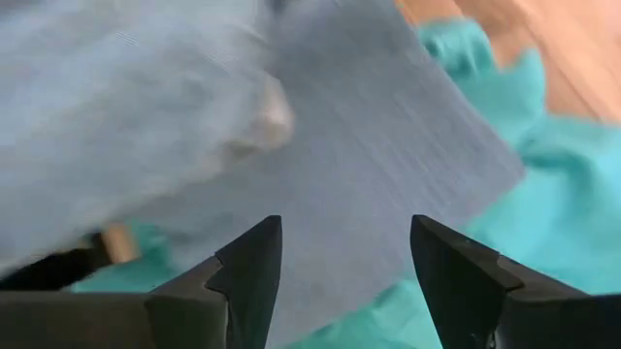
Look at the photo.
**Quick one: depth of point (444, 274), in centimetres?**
About 8.2 cm from the camera.

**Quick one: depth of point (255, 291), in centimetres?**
About 7.2 cm from the camera.

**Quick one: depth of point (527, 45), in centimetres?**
About 25.6 cm from the camera.

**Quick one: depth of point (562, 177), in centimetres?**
About 22.7 cm from the camera.

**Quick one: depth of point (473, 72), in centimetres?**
About 24.0 cm from the camera.

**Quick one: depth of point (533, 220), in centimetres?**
About 21.9 cm from the camera.

